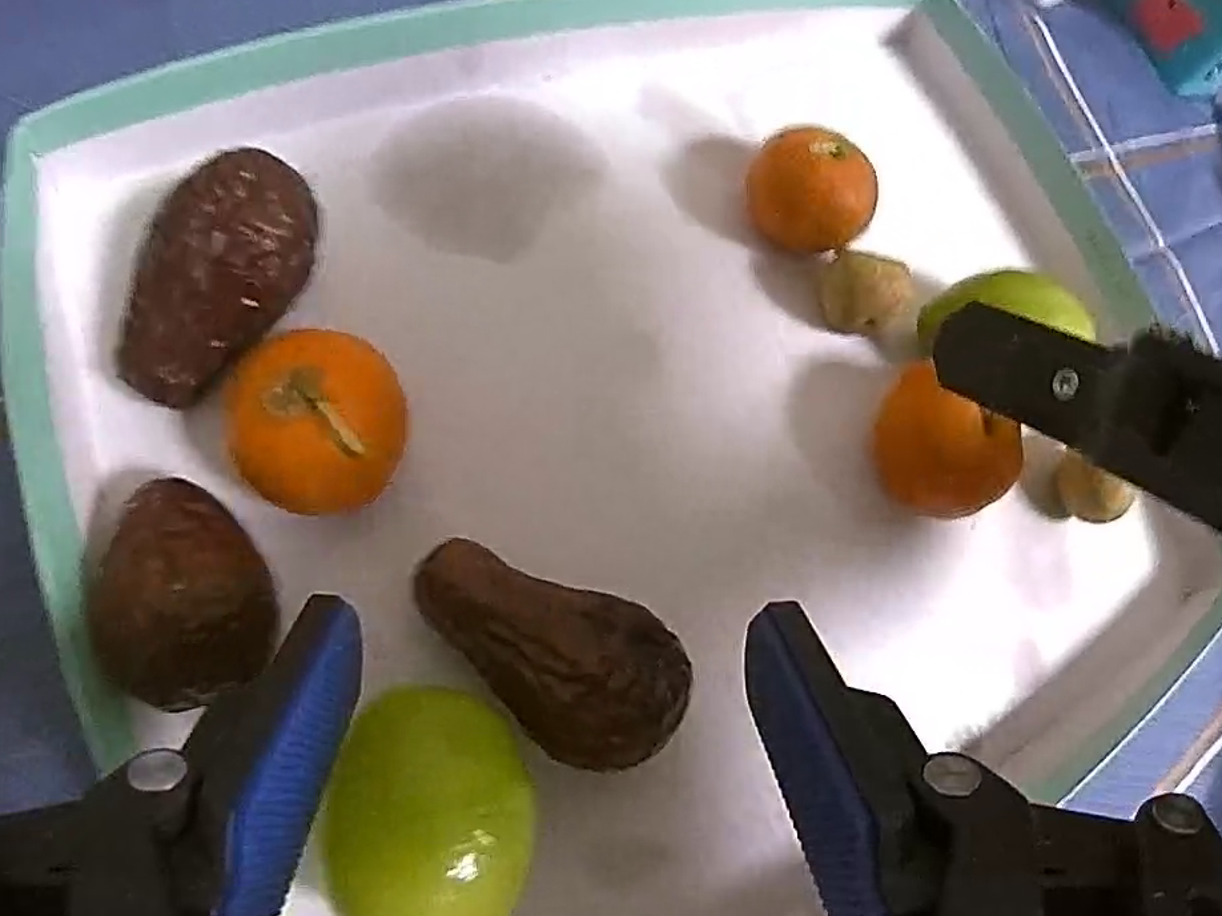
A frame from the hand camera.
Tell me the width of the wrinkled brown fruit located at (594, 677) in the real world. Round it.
1 inch.
